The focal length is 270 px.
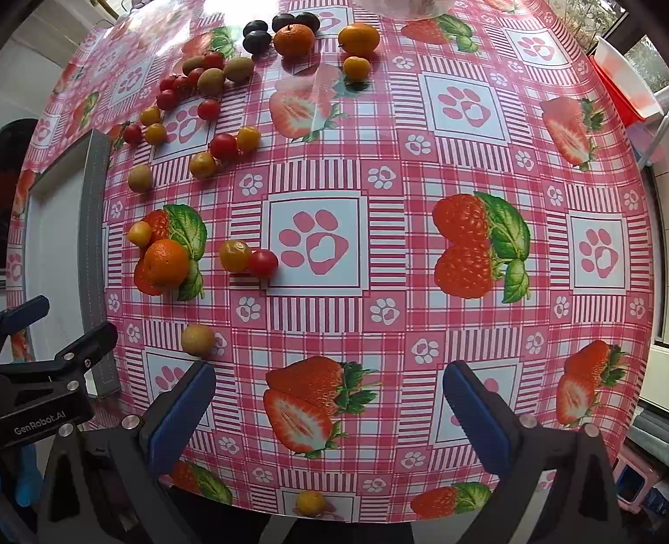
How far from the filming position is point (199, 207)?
199 mm

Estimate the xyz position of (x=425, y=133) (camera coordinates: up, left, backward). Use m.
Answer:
(0.110, -0.072, -0.185)

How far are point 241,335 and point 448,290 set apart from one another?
15.6 cm

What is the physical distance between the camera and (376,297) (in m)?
0.185

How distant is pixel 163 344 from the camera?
0.198m

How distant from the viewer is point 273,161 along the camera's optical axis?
0.639 ft

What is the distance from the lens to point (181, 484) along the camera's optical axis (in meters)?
0.190

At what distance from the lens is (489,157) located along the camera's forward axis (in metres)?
0.181

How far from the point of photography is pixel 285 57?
19.9 centimetres

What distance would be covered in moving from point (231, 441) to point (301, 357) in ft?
0.354

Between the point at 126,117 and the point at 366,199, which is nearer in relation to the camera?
the point at 366,199

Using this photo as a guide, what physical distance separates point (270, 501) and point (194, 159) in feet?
1.029

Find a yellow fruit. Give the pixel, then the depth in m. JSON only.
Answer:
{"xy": [310, 503], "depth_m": 0.163}

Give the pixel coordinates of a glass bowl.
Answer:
(401, 2)

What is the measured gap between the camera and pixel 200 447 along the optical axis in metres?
0.191

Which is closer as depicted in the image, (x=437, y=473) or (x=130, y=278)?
(x=437, y=473)

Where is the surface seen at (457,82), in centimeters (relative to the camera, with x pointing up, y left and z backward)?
(17.5, -11.3, -18.4)

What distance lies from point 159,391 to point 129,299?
0.304 feet

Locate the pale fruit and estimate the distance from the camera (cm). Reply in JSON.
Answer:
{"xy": [197, 339], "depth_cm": 17.3}
